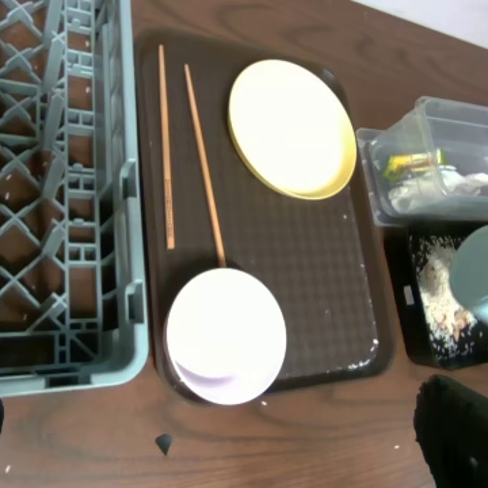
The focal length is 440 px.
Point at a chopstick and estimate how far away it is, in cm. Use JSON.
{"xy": [197, 128], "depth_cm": 48.9}
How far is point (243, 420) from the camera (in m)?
0.432
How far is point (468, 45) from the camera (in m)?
0.795
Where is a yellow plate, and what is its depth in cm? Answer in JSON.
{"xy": [290, 128], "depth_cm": 54.6}
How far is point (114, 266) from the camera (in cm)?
37.5
